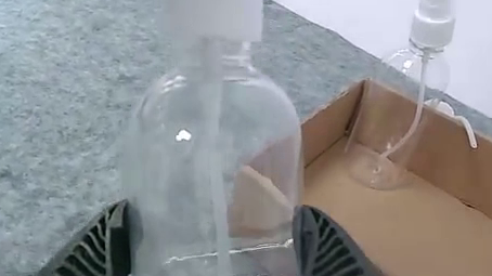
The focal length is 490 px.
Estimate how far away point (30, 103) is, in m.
0.362
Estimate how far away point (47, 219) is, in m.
0.284
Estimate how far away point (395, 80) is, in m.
0.345
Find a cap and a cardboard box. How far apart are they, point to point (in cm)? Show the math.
Cap: at (435, 15), depth ~ 29.9 cm
Cardboard box: at (470, 242), depth ~ 33.4 cm
Offset in the image plane ~ 15.3 cm
Depth offset = 33.4 - 29.9 = 3.5 cm
Total distance = sqrt(offset in the image plane**2 + depth offset**2) = sqrt(15.3**2 + 3.5**2) = 15.7 cm
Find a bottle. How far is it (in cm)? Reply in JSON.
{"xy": [382, 144], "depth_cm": 37.1}
